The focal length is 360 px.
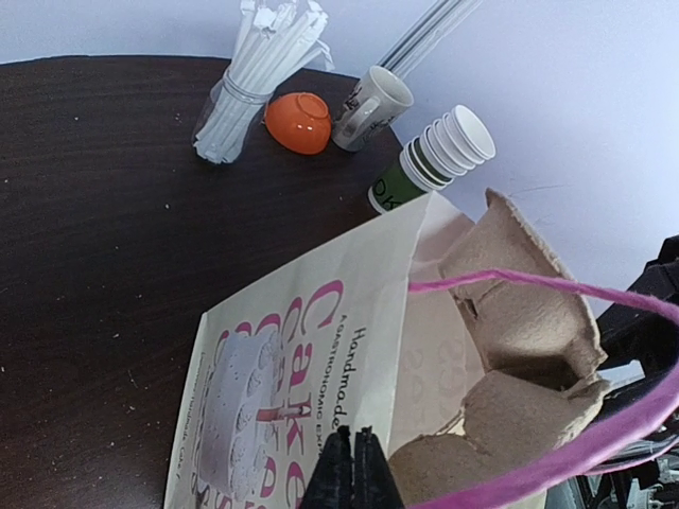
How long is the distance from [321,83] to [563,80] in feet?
1.55

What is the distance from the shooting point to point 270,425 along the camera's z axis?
0.16 m

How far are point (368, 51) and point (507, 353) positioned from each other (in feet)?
2.48

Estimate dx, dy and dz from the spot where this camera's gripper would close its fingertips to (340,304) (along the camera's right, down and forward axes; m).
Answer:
(-0.005, -0.036, 0.054)

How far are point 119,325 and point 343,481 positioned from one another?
1.030ft

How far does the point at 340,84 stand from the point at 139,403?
690 millimetres

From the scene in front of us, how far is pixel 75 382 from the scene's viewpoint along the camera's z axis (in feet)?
0.80

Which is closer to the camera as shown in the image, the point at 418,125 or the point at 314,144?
the point at 314,144

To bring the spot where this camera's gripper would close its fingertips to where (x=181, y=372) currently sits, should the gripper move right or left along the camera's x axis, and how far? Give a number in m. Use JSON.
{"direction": "left", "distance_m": 0.164}

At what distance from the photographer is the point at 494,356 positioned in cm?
14.1

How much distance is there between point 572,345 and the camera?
122 mm

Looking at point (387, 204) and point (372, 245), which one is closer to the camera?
point (372, 245)

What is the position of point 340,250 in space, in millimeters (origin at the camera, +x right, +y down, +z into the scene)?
(-5, -7, 169)

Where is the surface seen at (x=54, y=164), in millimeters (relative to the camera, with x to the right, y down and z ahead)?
(-334, -113, 298)

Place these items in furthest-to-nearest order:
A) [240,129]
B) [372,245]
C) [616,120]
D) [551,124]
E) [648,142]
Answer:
[551,124], [616,120], [648,142], [240,129], [372,245]

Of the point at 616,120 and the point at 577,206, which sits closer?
the point at 616,120

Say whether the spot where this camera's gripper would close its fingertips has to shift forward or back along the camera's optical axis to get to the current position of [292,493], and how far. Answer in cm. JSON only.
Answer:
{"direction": "forward", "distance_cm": 2.7}

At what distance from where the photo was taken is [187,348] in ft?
1.06

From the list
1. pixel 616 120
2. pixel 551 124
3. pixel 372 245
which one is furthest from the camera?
pixel 551 124

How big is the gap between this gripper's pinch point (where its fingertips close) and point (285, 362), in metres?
0.08

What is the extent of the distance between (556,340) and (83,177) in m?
0.45

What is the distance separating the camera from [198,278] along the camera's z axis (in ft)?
1.19

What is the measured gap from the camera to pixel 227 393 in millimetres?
221

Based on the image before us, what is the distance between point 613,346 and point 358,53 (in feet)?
2.46

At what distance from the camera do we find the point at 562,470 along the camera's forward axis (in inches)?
2.99

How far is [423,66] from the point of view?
0.71 metres

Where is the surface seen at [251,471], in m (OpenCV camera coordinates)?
(-0.050, 0.106, 0.158)
